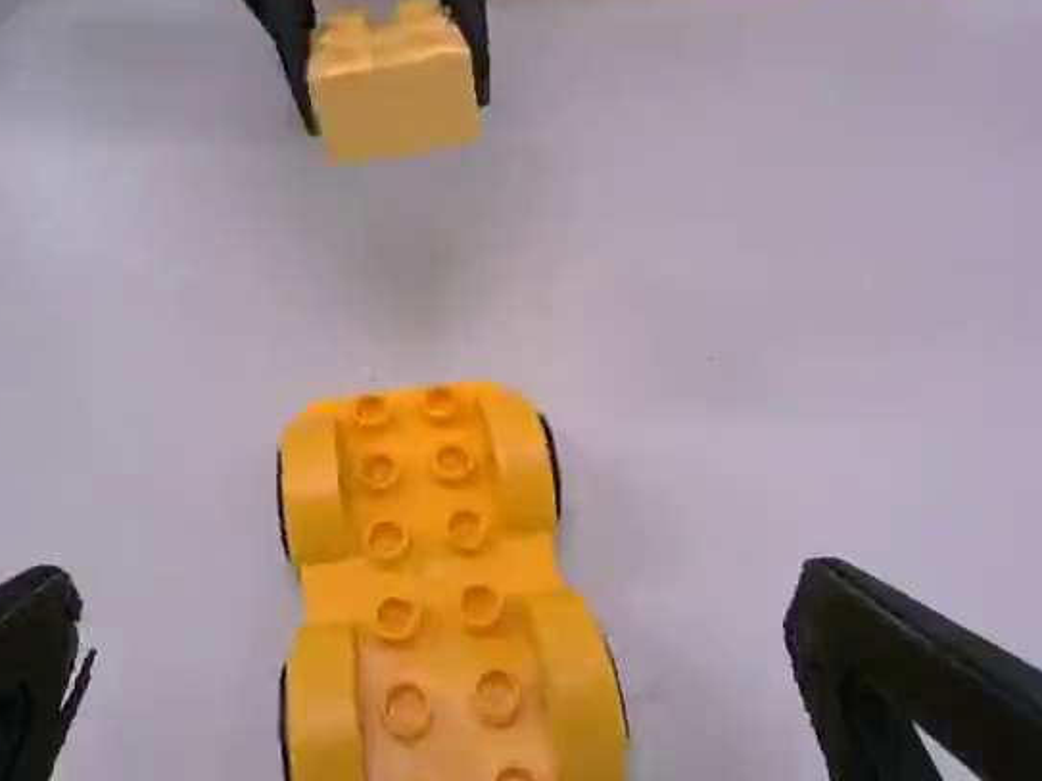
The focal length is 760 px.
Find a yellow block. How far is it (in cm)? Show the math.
Position in the image: (394, 94)
Edges: (311, 97), (471, 62)
Apparent span = √((471 - 311)² + (97 - 62)²) = 164 px
True span ≈ 3.2 cm
Distance = focal length × true span / apparent span = 760 × 3.2 / 164 = 14.8 cm
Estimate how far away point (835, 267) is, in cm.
23.8
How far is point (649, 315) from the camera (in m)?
0.23
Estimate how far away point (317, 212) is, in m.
0.26
